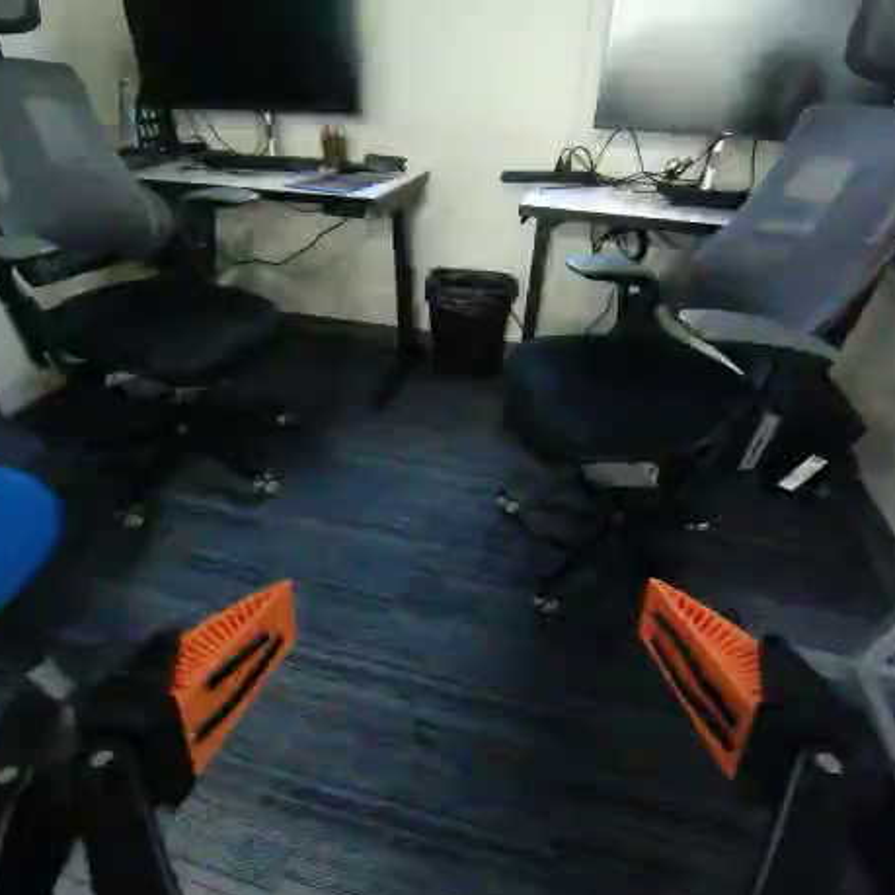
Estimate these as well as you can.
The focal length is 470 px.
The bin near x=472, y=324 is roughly 0.32 meters across.
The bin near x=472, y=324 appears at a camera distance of 1.94 meters.
